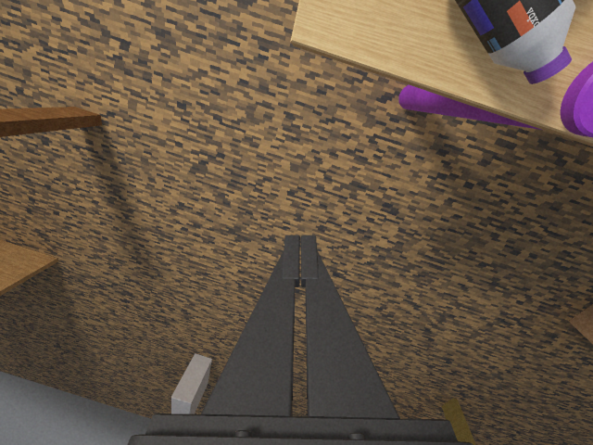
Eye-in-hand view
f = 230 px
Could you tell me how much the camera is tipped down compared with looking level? 60 deg
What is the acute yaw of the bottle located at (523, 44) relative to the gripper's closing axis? 44 deg
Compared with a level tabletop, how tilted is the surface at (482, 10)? 63 deg
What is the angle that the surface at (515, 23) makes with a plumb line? 55 deg
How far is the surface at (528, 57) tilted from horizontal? 52 deg
